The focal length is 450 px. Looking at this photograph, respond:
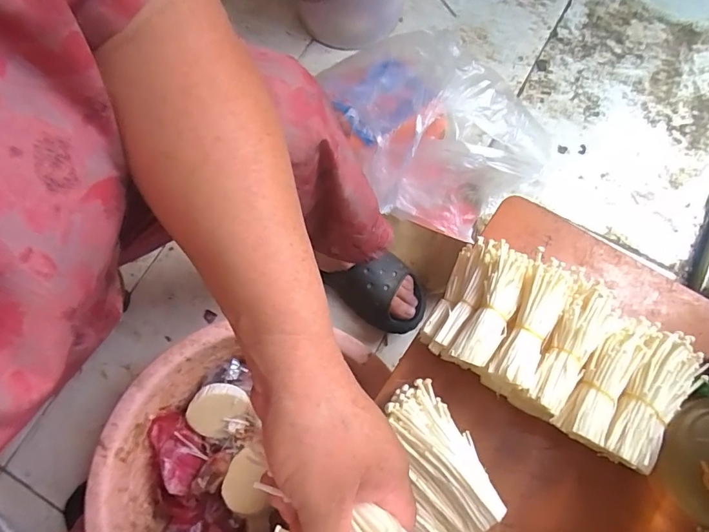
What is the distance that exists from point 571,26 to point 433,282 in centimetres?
62.3

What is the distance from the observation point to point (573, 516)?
0.406 meters

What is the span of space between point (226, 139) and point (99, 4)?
0.266 feet

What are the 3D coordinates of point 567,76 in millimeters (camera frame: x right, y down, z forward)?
(415, -369, 872)

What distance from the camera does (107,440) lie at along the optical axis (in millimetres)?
529

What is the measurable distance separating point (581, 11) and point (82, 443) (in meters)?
1.204

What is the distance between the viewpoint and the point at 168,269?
0.768 meters

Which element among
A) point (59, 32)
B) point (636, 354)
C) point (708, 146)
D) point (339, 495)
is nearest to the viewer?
point (59, 32)

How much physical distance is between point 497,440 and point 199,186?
36.1 centimetres

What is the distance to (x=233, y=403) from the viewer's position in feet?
1.973

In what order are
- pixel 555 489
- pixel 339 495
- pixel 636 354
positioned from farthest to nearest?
pixel 555 489 > pixel 636 354 > pixel 339 495

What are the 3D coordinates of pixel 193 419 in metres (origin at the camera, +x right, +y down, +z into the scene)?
(-0.214, 0.205, 0.598)

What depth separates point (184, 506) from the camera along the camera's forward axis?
0.596 meters

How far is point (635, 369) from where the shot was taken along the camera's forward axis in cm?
37.0

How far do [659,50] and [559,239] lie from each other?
67.9 cm

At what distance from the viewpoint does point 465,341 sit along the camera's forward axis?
0.393 m

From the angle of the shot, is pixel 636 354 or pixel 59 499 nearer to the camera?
pixel 636 354

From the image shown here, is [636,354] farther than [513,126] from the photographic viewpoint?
No

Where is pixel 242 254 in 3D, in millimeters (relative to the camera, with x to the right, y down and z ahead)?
(-56, -6, 226)

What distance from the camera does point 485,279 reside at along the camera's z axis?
1.368ft

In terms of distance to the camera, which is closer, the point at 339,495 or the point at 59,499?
the point at 339,495

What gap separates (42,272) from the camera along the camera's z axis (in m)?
0.204

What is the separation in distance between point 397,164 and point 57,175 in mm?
521
